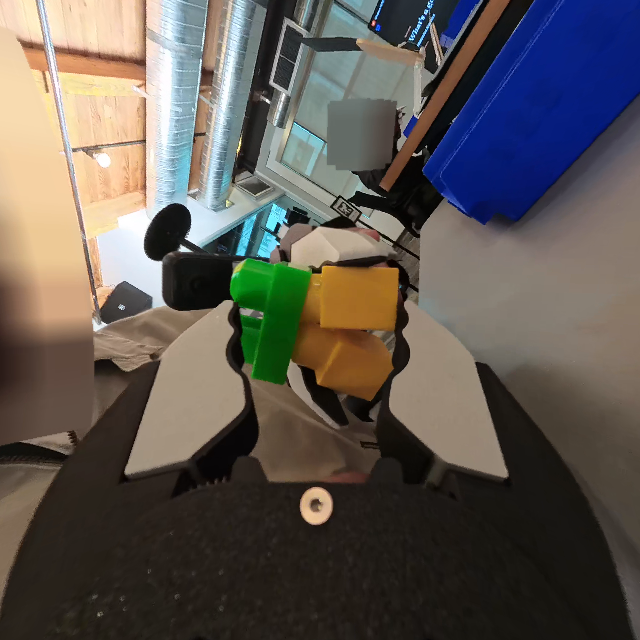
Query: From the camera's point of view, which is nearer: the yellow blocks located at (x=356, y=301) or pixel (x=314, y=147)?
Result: yellow blocks located at (x=356, y=301)
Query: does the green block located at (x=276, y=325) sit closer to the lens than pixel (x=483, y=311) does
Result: Yep
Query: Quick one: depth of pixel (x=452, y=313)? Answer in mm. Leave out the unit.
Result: 317
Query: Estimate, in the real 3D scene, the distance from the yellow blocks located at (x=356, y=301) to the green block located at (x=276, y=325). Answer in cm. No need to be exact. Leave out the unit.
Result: 4
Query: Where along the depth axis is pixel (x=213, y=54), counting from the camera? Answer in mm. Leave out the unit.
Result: 3008
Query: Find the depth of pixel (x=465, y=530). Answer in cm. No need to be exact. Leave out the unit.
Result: 5
